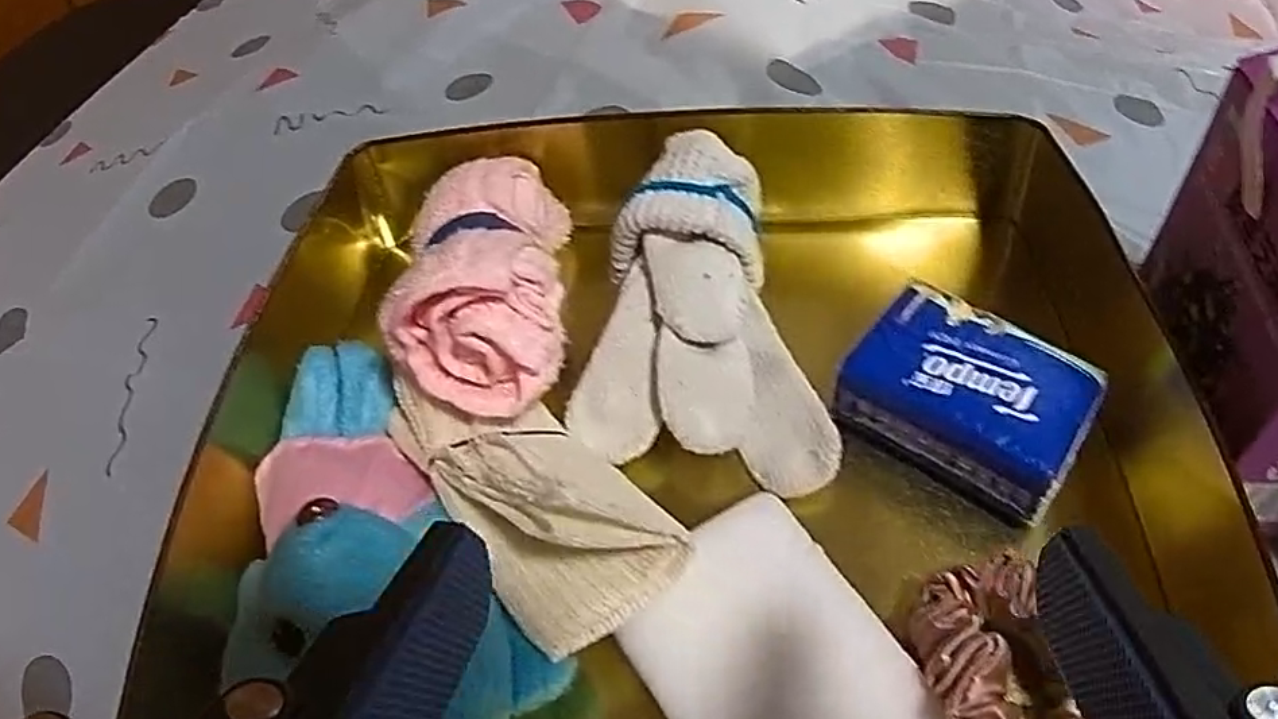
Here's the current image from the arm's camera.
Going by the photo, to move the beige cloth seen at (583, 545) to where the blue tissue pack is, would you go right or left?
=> Right.
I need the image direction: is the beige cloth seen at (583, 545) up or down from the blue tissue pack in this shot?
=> Down.
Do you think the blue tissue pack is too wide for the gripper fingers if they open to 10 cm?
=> No.
